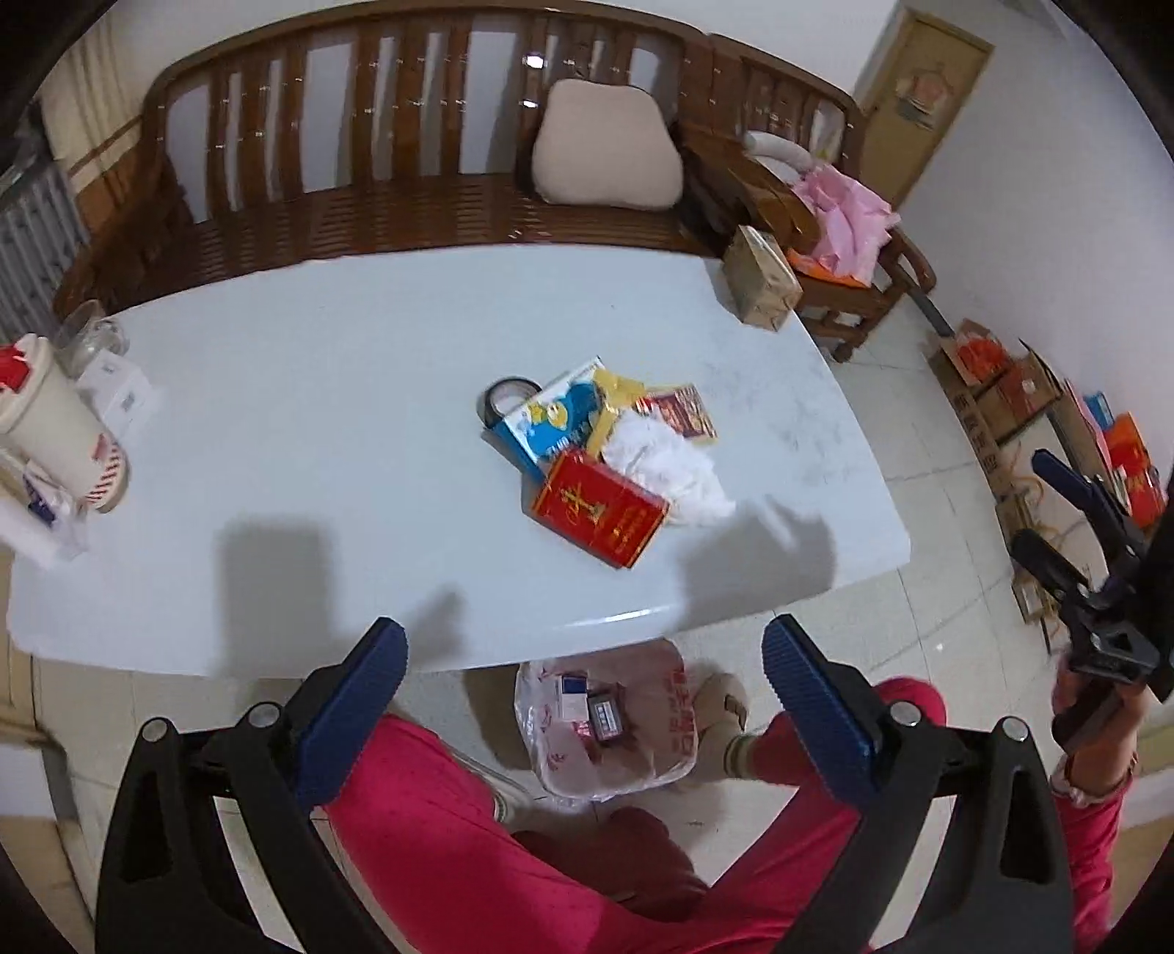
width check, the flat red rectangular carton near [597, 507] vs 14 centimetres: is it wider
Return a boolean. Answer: false
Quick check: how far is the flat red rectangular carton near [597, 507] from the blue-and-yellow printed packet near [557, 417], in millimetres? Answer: I get 86 millimetres.
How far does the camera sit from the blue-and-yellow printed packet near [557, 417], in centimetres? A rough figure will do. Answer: Estimated at 36 centimetres.
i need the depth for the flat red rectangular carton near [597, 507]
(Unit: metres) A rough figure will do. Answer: About 0.32 metres from the camera.
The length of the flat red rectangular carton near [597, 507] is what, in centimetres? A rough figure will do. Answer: It measures roughly 9 centimetres.
